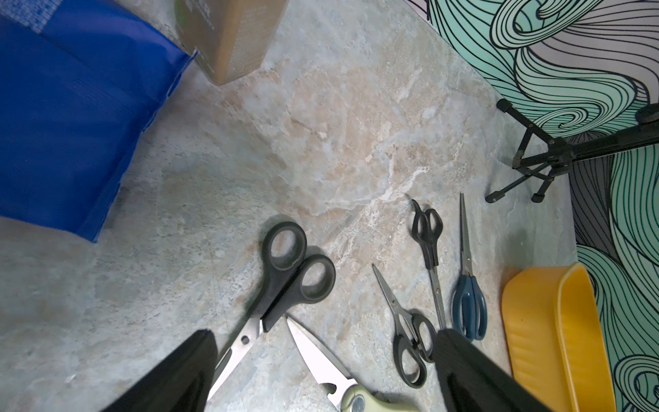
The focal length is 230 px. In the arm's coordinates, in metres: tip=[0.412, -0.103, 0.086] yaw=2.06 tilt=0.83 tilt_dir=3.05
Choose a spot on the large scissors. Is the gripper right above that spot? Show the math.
Large scissors: at (285, 292)
Going straight down, the gripper lands at: (270, 309)
Gap right in the picture: about 0.010 m
Gap up in the picture: about 0.010 m
Picture right, in the arm's axes = (cos(yaw), sin(yaw)) = (cos(2.06), sin(2.06)) = (-0.470, 0.883)
Picture up, in the arm's axes = (-sin(yaw), cos(yaw)) = (-0.883, -0.470)
Move = gap right * picture right + gap up * picture up = 0.010 * (-0.470, 0.883) + 0.010 * (-0.883, -0.470) = (-0.014, 0.004) m
New position = tip + move = (0.412, -0.103) + (-0.014, 0.004) = (0.398, -0.099) m
Distance to move = sqrt((-0.014)^2 + 0.004^2) = 0.015 m
Lined up (within 0.02 m)? 0.015 < 0.02, so yes
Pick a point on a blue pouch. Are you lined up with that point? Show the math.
Blue pouch: at (92, 69)
Going straight down, the gripper lands at: (270, 309)
Gap right in the picture: about -0.098 m
Gap up in the picture: about 0.114 m
Picture right, in the arm's axes = (cos(yaw), sin(yaw)) = (cos(2.06), sin(2.06)) = (-0.470, 0.883)
Picture up, in the arm's axes = (-sin(yaw), cos(yaw)) = (-0.883, -0.470)
Move = gap right * picture right + gap up * picture up = -0.098 * (-0.470, 0.883) + 0.114 * (-0.883, -0.470) = (-0.055, -0.140) m
New position = tip + move = (0.412, -0.103) + (-0.055, -0.140) = (0.357, -0.243) m
Distance to move = sqrt((-0.055)^2 + (-0.140)^2) = 0.150 m
Lined up (within 0.02 m)? 0.150 >= 0.02, so no
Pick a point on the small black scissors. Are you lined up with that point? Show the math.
Small black scissors: at (410, 344)
Going straight down, the gripper lands at: (270, 309)
Gap right in the picture: about 0.144 m
Gap up in the picture: about -0.046 m
Picture right, in the arm's axes = (cos(yaw), sin(yaw)) = (cos(2.06), sin(2.06)) = (-0.470, 0.883)
Picture up, in the arm's axes = (-sin(yaw), cos(yaw)) = (-0.883, -0.470)
Move = gap right * picture right + gap up * picture up = 0.144 * (-0.470, 0.883) + (-0.046) * (-0.883, -0.470) = (-0.027, 0.149) m
New position = tip + move = (0.412, -0.103) + (-0.027, 0.149) = (0.385, 0.046) m
Distance to move = sqrt((-0.027)^2 + 0.149^2) = 0.151 m
Lined up (within 0.02 m)? 0.151 >= 0.02, so no
